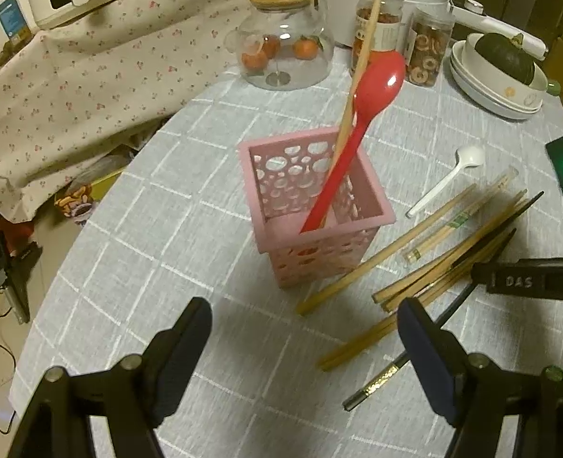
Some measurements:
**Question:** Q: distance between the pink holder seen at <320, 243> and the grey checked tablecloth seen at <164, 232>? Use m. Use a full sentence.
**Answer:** The 3D distance between the pink holder seen at <320, 243> and the grey checked tablecloth seen at <164, 232> comes to 0.174 m.

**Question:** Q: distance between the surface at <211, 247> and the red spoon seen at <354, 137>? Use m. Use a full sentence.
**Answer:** The 3D distance between the surface at <211, 247> and the red spoon seen at <354, 137> comes to 0.160 m.

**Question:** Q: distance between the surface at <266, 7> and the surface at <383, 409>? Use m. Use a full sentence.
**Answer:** The 3D distance between the surface at <266, 7> and the surface at <383, 409> comes to 0.426 m.

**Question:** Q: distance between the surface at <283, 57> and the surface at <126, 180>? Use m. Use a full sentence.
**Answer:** The 3D distance between the surface at <283, 57> and the surface at <126, 180> comes to 0.241 m.

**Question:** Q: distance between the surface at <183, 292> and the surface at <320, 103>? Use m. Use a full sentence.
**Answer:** The 3D distance between the surface at <183, 292> and the surface at <320, 103> comes to 0.271 m.

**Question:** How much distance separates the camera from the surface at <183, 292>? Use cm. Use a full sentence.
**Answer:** From the viewpoint of this photo, the surface at <183, 292> is 24.4 cm away.

